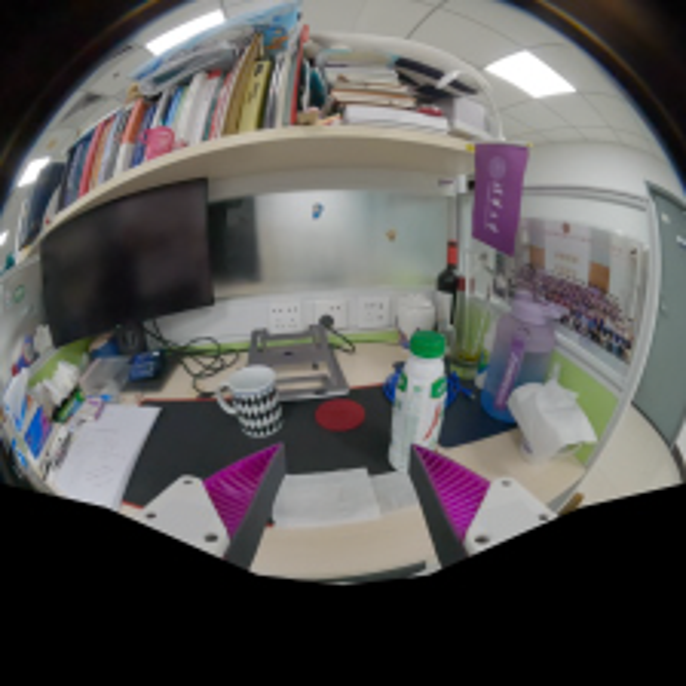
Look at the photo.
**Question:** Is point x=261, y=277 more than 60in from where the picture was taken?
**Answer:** no

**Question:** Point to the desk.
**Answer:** x=353, y=540

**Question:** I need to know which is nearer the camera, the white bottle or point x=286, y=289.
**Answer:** the white bottle

